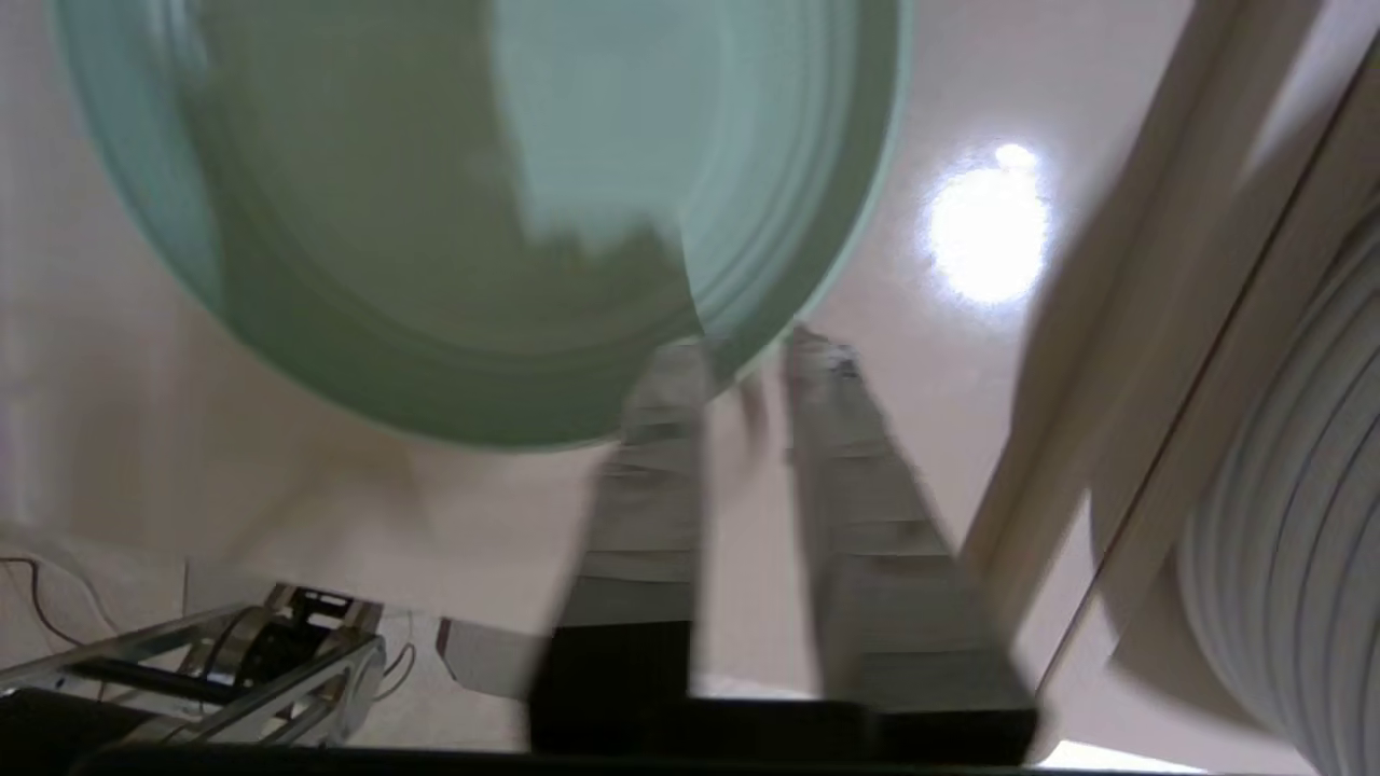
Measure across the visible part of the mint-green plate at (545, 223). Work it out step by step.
Actual size ≈ 18.7 cm
Opposite edges: (140, 223), (859, 223)
Size in pixels = 859 - 140 = 719 px
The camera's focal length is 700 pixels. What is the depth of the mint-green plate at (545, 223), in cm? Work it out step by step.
Distance = focal length · actual size / size in pixels = 700 · 18.7 / 719 = 18.2 cm
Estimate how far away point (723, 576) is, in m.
0.226
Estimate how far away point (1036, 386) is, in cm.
20.1
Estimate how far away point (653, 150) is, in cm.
18.2
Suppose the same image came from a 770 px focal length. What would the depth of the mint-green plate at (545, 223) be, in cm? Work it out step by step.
Distance = focal length · actual size / size in pixels = 770 · 18.7 / 719 = 20.0 cm
